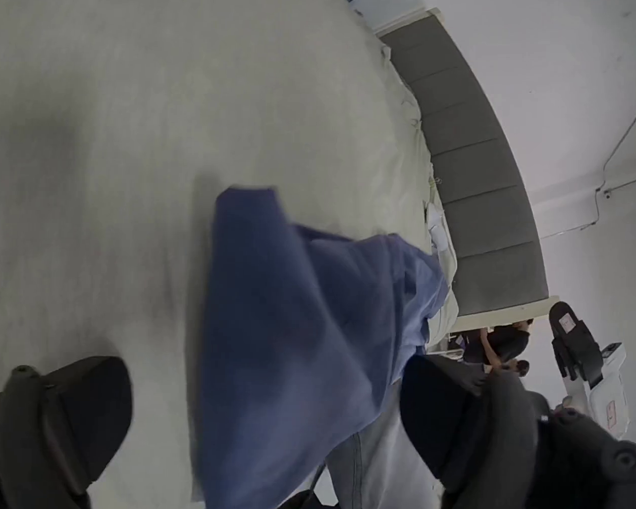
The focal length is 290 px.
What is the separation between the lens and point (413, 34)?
2.868ft

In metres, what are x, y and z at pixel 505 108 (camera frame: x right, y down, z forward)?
(1.430, -0.999, 1.654)

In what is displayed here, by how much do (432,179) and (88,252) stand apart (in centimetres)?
83.5

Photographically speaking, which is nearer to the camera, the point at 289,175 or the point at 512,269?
the point at 289,175

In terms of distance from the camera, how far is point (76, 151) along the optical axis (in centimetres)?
8.0

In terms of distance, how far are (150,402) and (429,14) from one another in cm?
139.2

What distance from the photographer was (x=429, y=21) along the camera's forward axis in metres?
0.84

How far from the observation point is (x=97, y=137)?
8.7 centimetres

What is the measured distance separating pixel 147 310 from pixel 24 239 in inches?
2.28

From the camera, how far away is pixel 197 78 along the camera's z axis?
0.14 m

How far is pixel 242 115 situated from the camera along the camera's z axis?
171 mm

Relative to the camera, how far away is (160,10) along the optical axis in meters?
0.11

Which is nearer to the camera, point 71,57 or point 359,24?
point 71,57

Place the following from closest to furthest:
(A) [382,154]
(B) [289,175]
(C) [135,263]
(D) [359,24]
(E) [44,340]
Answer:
(E) [44,340], (C) [135,263], (B) [289,175], (A) [382,154], (D) [359,24]

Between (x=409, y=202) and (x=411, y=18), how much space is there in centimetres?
95.4

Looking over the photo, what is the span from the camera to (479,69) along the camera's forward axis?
1279mm

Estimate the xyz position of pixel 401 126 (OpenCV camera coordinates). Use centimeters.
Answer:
(21.4, -30.5, 64.1)

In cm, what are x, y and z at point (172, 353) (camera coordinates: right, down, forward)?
(-6.3, 4.6, 11.2)

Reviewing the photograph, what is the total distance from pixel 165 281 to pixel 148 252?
0.01 meters

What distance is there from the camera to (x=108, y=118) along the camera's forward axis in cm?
9.1

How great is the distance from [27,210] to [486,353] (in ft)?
8.84

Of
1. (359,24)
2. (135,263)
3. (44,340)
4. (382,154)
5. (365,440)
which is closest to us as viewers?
(44,340)

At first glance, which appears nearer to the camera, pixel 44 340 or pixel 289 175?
pixel 44 340
